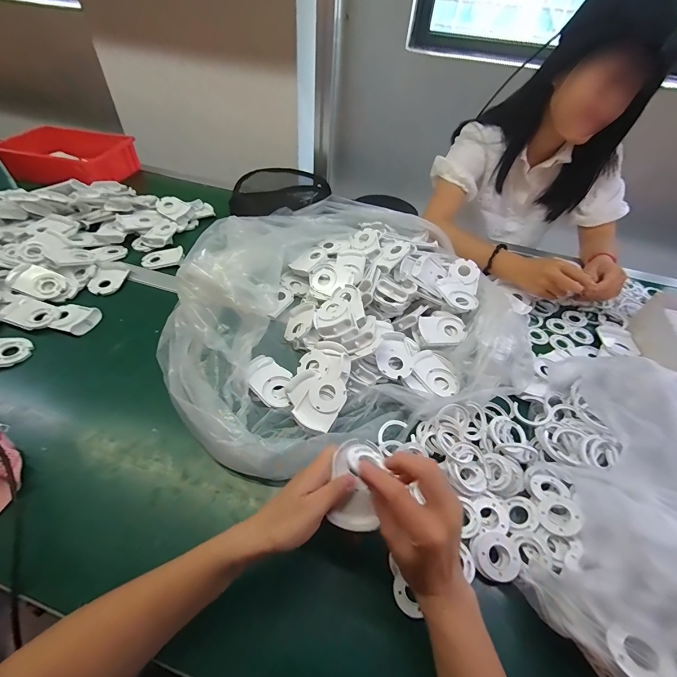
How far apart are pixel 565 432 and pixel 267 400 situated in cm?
42.2

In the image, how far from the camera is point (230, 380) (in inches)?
18.20

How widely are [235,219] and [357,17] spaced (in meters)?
1.08

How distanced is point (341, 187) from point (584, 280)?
1.29 meters

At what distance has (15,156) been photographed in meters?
0.84

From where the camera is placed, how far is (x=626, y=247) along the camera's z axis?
203.1 cm

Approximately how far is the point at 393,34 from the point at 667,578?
1.62 meters

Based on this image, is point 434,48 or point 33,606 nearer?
point 33,606

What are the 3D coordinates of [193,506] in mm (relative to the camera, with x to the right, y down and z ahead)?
(-169, 196, 386)

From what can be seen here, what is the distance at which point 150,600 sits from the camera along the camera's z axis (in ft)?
0.89

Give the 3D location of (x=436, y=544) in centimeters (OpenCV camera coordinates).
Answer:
(7.6, 16.0, 25.7)

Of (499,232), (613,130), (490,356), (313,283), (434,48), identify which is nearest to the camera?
(490,356)

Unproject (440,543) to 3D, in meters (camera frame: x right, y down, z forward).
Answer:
(0.079, 0.160, 0.258)

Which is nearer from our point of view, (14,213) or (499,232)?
(14,213)

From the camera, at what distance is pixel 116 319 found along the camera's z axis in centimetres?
58.1

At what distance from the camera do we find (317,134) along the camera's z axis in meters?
0.81

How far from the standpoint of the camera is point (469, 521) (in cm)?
39.4

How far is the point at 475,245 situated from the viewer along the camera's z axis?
3.077 feet

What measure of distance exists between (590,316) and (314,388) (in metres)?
0.60

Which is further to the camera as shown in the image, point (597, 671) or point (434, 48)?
point (434, 48)

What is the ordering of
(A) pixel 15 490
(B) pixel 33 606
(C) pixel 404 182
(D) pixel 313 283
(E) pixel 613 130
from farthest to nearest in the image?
(C) pixel 404 182 → (E) pixel 613 130 → (D) pixel 313 283 → (A) pixel 15 490 → (B) pixel 33 606

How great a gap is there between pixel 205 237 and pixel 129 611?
594 mm

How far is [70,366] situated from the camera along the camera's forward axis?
1.672ft
